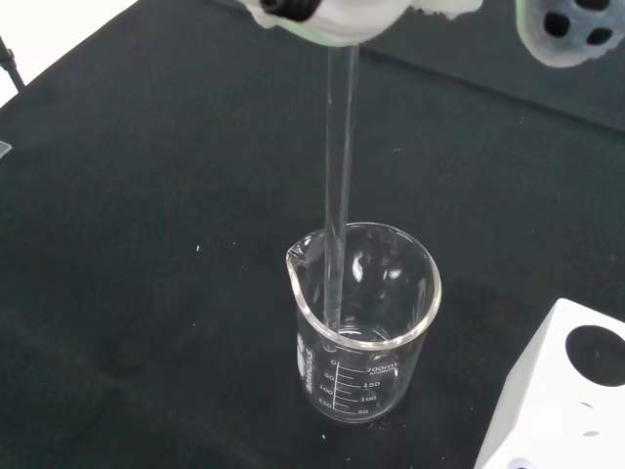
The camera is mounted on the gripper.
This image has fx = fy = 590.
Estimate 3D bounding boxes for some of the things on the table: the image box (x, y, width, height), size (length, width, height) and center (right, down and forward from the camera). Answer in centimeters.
glass beaker: [287, 223, 154, 200], [6.5, 6.4, 9.8], [2.4, 5.1, 30.8] cm

